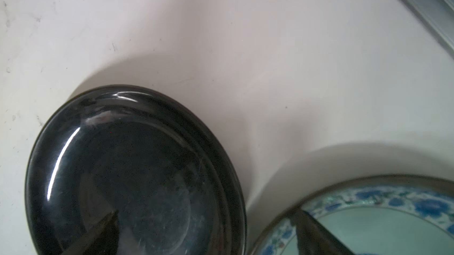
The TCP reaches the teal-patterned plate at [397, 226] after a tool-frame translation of 98 mm to the right, 1 mm down and 1 mm back.
